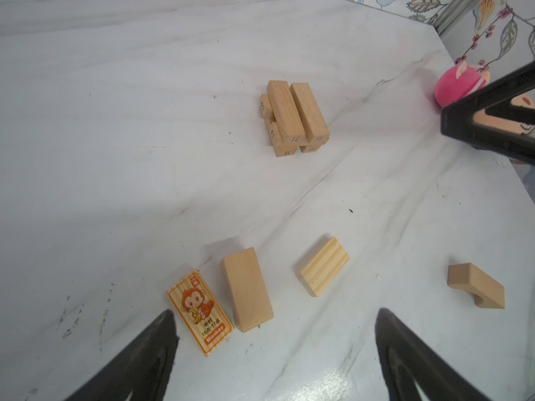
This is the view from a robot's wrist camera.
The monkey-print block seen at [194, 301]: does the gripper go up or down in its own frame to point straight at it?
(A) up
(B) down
B

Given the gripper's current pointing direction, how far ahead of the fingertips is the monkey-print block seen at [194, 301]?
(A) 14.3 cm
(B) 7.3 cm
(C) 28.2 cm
B

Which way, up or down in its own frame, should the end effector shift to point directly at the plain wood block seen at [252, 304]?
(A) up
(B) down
B

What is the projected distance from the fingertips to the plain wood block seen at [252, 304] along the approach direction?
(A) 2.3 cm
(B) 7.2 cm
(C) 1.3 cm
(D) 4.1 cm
B

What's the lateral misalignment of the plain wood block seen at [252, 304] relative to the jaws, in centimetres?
Left: 2.0 cm.

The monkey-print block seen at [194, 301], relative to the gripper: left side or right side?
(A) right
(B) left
B

